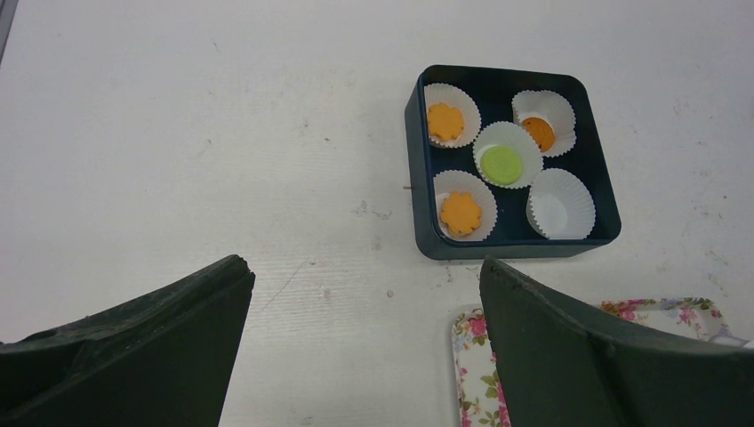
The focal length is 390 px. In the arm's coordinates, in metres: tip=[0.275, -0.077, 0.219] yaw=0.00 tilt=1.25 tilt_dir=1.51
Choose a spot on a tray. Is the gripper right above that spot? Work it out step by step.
Tray: pixel (686, 318)
Where the gripper would land: (327, 317)
Gap right in the picture ≈ 0.373 m
Gap up in the picture ≈ 0.007 m
Picture right, in the arm's axes = (cos(yaw), sin(yaw)) = (cos(0.00), sin(0.00)) = (1.000, 0.000)
Picture up, in the arm's axes = (-sin(yaw), cos(yaw)) = (0.000, 1.000)
Move = gap right · picture right + gap up · picture up = 0.373 · (1.000, 0.000) + 0.007 · (0.000, 1.000) = (0.373, 0.007) m
New position = tip + move = (0.275, -0.077) + (0.373, 0.007) = (0.648, -0.070) m
Distance to move = √(0.373² + 0.007²) = 0.373 m
Lined up (within 0.02 m)? 0.373 ≥ 0.02, so no
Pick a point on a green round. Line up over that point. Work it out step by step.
Green round: pixel (501, 160)
Where the gripper would land: (327, 317)
Gap right in the picture ≈ 0.176 m
Gap up in the picture ≈ 0.167 m
Picture right, in the arm's axes = (cos(yaw), sin(yaw)) = (cos(0.00), sin(0.00)) = (1.000, 0.000)
Picture up, in the arm's axes = (-sin(yaw), cos(yaw)) = (0.000, 1.000)
Move = gap right · picture right + gap up · picture up = 0.176 · (1.000, 0.000) + 0.167 · (0.000, 1.000) = (0.176, 0.167) m
New position = tip + move = (0.275, -0.077) + (0.176, 0.167) = (0.451, 0.090) m
Distance to move = √(0.176² + 0.167²) = 0.243 m
Lined up to begin with (within 0.02 m)? 0.243 ≥ 0.02, so no
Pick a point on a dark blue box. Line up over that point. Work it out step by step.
Dark blue box: pixel (491, 84)
Where the gripper would land: (327, 317)
Gap right in the picture ≈ 0.160 m
Gap up in the picture ≈ 0.244 m
Picture right, in the arm's axes = (cos(yaw), sin(yaw)) = (cos(0.00), sin(0.00)) = (1.000, 0.000)
Picture up, in the arm's axes = (-sin(yaw), cos(yaw)) = (0.000, 1.000)
Move = gap right · picture right + gap up · picture up = 0.160 · (1.000, 0.000) + 0.244 · (0.000, 1.000) = (0.160, 0.244) m
New position = tip + move = (0.275, -0.077) + (0.160, 0.244) = (0.435, 0.167) m
Distance to move = √(0.160² + 0.244²) = 0.292 m
Lined up to begin with (within 0.02 m)? 0.292 ≥ 0.02, so no
